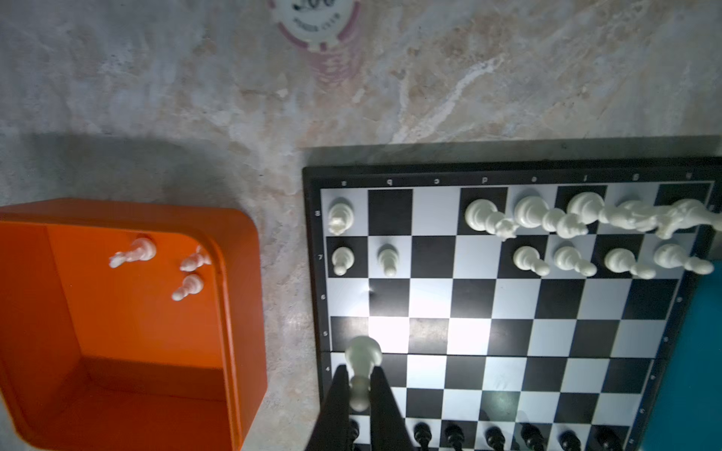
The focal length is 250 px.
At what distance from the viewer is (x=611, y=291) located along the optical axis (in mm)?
185

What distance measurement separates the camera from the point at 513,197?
0.564 feet

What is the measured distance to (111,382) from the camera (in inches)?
10.06

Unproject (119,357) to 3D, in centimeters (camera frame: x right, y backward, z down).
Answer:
(-23.0, -24.7, 11.4)

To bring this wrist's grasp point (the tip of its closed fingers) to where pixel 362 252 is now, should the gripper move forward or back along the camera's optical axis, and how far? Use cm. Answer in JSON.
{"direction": "forward", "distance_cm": 9.5}

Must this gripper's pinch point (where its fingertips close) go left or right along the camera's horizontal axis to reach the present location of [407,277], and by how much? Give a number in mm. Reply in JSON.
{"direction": "right", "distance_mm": 40}

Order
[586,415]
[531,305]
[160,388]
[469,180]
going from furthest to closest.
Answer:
[160,388]
[586,415]
[531,305]
[469,180]

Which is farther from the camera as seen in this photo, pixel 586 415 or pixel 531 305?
pixel 586 415

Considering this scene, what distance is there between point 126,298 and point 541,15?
0.38m

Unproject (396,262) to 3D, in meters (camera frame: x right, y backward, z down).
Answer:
(0.029, -0.182, 0.021)

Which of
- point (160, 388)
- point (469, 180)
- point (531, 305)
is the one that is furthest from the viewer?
point (160, 388)

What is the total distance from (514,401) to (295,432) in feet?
0.69

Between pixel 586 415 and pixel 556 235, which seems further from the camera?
pixel 586 415

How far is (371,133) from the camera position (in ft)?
0.60

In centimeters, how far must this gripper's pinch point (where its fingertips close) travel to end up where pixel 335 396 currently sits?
1.9

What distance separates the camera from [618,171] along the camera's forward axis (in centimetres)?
16.4

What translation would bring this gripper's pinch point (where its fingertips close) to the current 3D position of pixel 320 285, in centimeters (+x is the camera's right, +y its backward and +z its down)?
(-2.7, -10.5, -1.2)

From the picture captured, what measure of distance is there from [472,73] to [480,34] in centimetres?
2.1

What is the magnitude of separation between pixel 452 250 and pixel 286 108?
153mm

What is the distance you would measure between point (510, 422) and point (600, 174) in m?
0.20

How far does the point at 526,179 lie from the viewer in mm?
168

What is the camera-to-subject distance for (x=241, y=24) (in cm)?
17.0

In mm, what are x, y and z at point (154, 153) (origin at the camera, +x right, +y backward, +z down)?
(-156, -196, -57)

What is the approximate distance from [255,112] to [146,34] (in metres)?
0.09

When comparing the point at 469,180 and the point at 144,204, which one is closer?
the point at 469,180

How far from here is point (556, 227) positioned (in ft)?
0.45

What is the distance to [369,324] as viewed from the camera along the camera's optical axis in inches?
8.07
